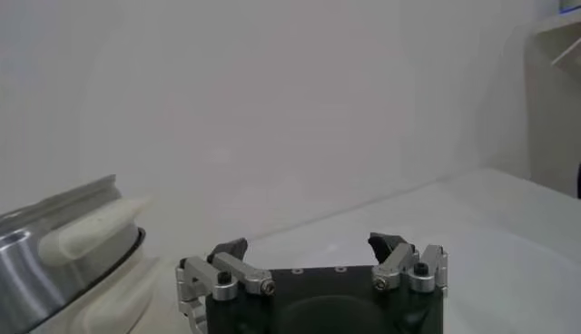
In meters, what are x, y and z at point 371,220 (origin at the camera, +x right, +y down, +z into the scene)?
(0.137, 0.083, 0.521)

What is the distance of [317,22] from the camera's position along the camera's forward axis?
0.496 m

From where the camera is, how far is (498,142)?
1.797ft

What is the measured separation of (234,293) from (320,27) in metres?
0.472

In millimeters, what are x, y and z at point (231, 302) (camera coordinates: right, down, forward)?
(-29, 61, 139)

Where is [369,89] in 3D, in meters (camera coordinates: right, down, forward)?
(0.134, -0.146, 0.525)

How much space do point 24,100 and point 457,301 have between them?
0.738 meters

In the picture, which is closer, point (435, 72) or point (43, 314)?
point (43, 314)

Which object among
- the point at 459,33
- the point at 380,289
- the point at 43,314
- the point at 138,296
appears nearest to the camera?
the point at 380,289

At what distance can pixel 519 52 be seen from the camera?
1.649 feet

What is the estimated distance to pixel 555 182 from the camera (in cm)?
56.6

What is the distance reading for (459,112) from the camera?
21.01 inches

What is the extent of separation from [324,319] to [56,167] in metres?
0.645

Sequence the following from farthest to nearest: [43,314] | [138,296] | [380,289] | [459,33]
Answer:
[459,33] → [138,296] → [43,314] → [380,289]

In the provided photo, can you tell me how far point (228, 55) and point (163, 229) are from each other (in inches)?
14.59

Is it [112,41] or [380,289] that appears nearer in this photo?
[380,289]

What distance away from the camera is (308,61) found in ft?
1.686

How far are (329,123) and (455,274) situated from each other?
12.54 inches

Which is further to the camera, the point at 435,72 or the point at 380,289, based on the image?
the point at 435,72

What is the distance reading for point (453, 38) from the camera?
0.499 m

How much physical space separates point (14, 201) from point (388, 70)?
765mm

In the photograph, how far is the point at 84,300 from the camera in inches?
9.06

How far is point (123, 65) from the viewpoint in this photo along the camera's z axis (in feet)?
1.701
